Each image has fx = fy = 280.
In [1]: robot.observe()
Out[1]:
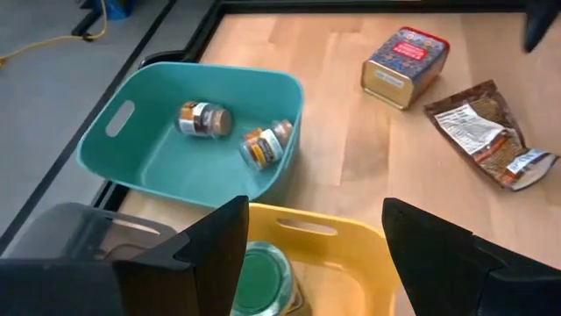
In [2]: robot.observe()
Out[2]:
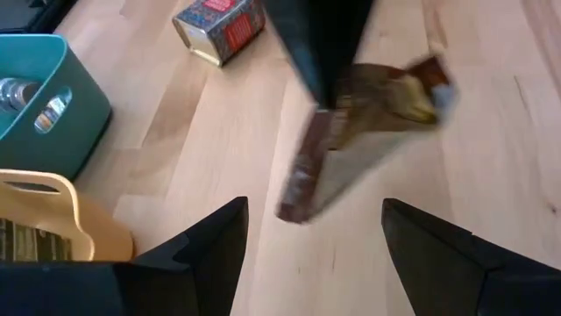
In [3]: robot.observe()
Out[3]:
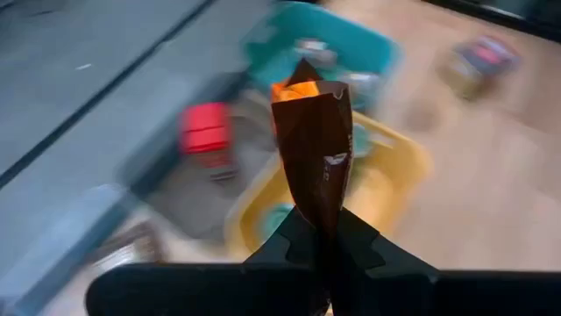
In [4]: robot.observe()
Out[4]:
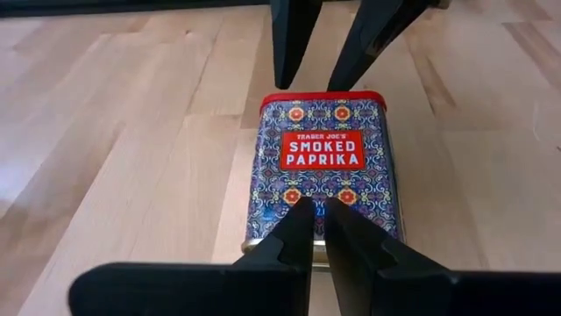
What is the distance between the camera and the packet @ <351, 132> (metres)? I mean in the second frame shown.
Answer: It's 0.125 m away.
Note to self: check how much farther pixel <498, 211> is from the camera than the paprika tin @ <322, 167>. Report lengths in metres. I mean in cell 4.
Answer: Pixel <498, 211> is farther by 0.034 m.
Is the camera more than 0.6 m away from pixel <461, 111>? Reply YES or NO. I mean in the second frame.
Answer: NO.
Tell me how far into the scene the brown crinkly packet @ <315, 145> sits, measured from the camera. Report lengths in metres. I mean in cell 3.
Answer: 0.072 m or so.
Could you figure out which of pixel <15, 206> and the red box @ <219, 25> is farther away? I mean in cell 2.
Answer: Looks like the red box @ <219, 25>.
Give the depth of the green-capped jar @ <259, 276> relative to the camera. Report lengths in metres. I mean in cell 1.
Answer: About 0.163 m.
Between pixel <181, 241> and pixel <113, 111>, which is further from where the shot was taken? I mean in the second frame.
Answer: Pixel <113, 111> is the farther one.
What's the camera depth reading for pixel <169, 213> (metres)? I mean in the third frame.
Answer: Estimated at 0.378 m.
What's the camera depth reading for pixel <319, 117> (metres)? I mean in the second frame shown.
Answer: Its depth is about 0.120 m.
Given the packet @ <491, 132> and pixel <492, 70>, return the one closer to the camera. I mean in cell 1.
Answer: the packet @ <491, 132>
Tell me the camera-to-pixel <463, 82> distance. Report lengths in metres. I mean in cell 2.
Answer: It's 0.269 m away.
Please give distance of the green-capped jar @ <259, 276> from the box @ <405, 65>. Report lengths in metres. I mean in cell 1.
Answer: 0.276 m or so.
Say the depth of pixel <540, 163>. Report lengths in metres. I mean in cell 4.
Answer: Close to 0.162 m.
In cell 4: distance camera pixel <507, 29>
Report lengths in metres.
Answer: Roughly 0.240 m.
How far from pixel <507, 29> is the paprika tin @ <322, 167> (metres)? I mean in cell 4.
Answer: About 0.246 m apart.
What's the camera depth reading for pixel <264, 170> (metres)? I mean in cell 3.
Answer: 0.403 m from the camera.
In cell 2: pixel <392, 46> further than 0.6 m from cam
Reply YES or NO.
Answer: NO.
